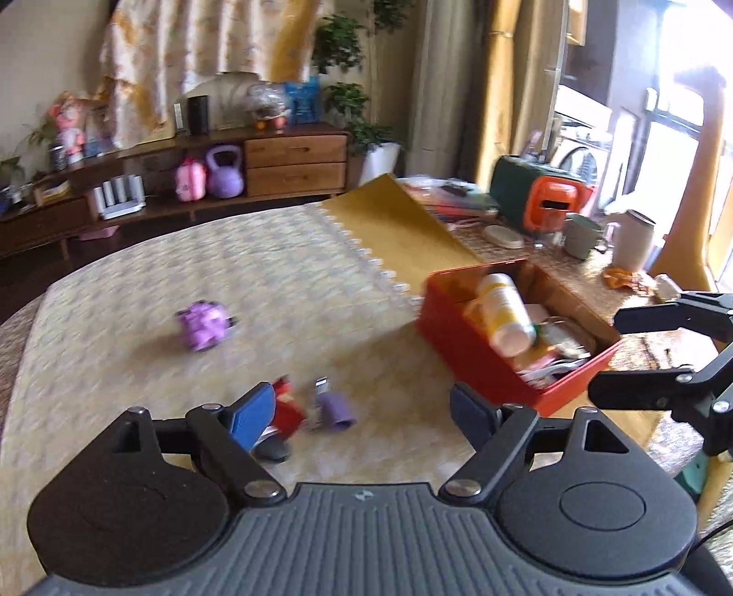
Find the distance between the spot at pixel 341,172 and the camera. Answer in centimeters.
166.8 cm
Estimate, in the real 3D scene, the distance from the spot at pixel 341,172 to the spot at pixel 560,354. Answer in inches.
61.4 in
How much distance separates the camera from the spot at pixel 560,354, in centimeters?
33.1 cm
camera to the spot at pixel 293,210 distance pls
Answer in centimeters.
64.8 cm
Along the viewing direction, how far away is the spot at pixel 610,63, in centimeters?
140.7 cm
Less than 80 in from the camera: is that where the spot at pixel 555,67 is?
yes
